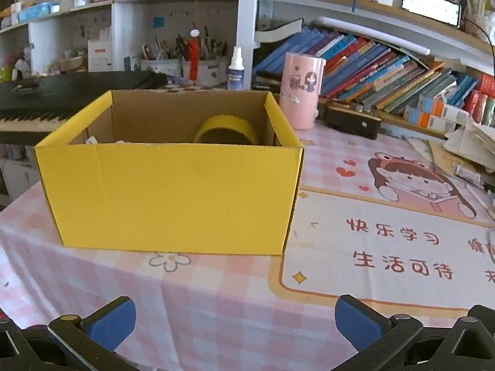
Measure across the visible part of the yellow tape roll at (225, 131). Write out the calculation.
Actual size ≈ 7.7 cm
Opposite edges: (198, 128), (254, 130)
Apparent size = √((254 - 198)² + (130 - 128)²) = 56 px
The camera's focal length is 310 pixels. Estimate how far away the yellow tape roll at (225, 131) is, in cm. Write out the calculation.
Distance from the camera = focal length × actual size / apparent size = 310 × 7.7 / 56 = 42.6 cm
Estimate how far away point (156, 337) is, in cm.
34.1
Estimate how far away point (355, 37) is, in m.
0.668
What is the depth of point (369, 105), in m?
0.759
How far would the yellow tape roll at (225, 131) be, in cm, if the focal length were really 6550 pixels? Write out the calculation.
Distance from the camera = focal length × actual size / apparent size = 6550 × 7.7 / 56 = 900.6 cm
